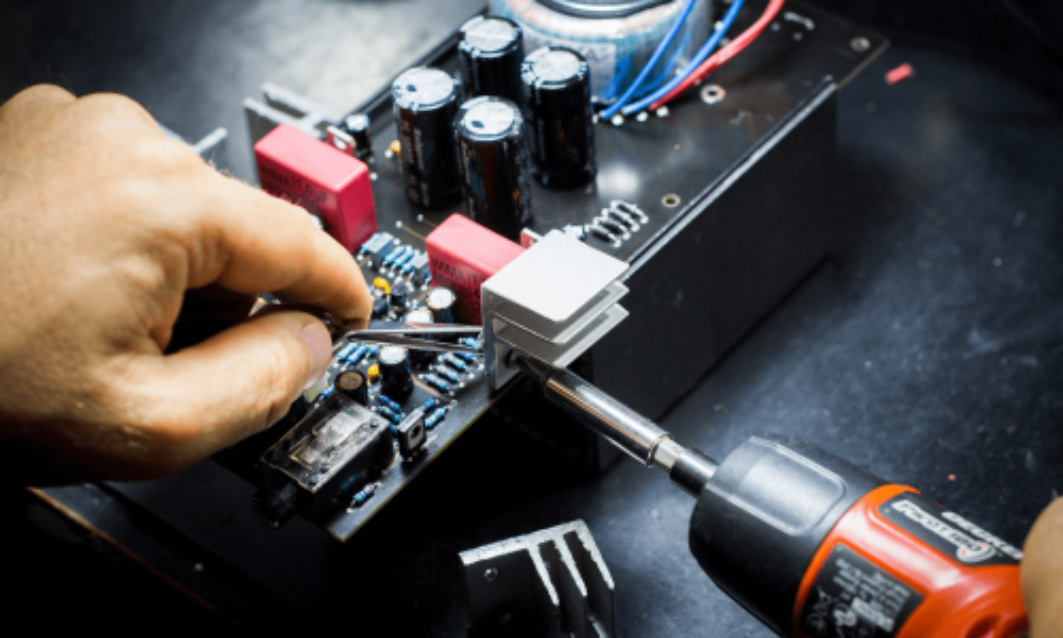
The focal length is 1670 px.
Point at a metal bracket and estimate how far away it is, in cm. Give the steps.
Pixel: (549, 305)
Edge pixels: (485, 354), (613, 258)
Span in the image = √((613 − 485)² + (354 − 258)²) = 160 px
Actual span ≈ 3.9 cm
Depth = focal length × actual span / span in the image = 1670 × 3.9 / 160 = 40.7 cm
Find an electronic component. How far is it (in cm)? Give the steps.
Pixel: (494, 164)
Edge pixels: (483, 98), (507, 237)
Span in the image = √((507 − 483)² + (237 − 98)²) = 141 px
Actual span ≈ 3.7 cm
Depth = focal length × actual span / span in the image = 1670 × 3.7 / 141 = 43.8 cm
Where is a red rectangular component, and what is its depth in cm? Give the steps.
Pixel: (319, 183)
Edge pixels: (264, 137), (375, 230)
Span in the image = √((375 − 264)² + (230 − 137)²) = 145 px
Actual span ≈ 3.9 cm
Depth = focal length × actual span / span in the image = 1670 × 3.9 / 145 = 44.9 cm
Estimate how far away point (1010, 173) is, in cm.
55.3
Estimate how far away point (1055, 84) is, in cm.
57.4
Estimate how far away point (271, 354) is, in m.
0.37
